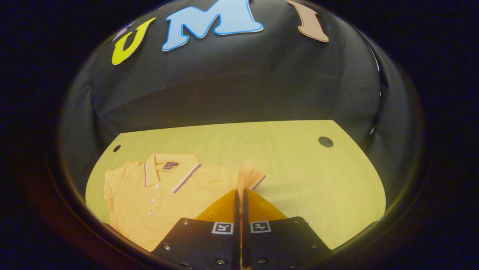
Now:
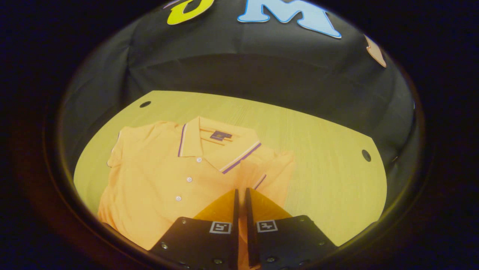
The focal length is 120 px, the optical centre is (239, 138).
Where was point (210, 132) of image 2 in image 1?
[163, 164]
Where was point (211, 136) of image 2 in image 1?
[164, 167]
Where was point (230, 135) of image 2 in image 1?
[177, 163]
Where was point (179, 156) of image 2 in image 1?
[146, 186]
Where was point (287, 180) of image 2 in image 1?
[223, 193]
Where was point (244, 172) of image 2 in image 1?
[187, 191]
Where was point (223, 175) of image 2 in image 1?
[174, 194]
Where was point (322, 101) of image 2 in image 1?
[262, 105]
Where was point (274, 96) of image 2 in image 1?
[215, 116]
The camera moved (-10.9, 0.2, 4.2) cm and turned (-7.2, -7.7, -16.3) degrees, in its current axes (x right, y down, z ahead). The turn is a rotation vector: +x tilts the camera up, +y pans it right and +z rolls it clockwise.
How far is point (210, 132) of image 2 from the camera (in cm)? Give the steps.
Match in image 1: (163, 164)
Lens distortion: too large to triangulate
Depth ≈ 24.7 cm
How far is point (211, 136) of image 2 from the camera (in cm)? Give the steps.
Match in image 1: (164, 167)
Lens distortion: too large to triangulate
Depth ≈ 23.9 cm
